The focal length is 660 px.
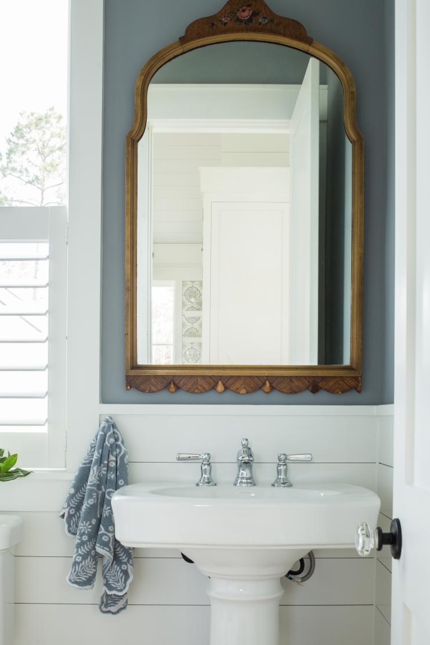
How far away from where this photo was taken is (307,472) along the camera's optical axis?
77.5 inches

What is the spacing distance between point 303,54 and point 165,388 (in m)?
1.11

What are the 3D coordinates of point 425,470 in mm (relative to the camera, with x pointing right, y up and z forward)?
(273, -192, 858)

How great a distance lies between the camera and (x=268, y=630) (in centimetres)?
167

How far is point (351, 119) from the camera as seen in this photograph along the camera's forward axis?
1.99 metres

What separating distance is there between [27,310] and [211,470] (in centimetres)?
74

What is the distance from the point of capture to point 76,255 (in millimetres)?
2017

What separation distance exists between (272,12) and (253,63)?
0.17 meters

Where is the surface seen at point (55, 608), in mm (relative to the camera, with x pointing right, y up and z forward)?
(-476, -851, 1963)

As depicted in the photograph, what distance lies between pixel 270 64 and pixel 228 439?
45.1 inches

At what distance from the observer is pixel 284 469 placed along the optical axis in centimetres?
189

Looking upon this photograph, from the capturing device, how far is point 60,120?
7.11ft

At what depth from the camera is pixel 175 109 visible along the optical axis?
6.62 ft

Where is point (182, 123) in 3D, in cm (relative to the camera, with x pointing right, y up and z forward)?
(-10, 61, 201)

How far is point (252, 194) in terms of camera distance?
2.00m

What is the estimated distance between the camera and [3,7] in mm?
2206

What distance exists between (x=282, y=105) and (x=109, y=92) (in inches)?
21.2

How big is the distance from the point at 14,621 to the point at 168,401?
2.60 feet
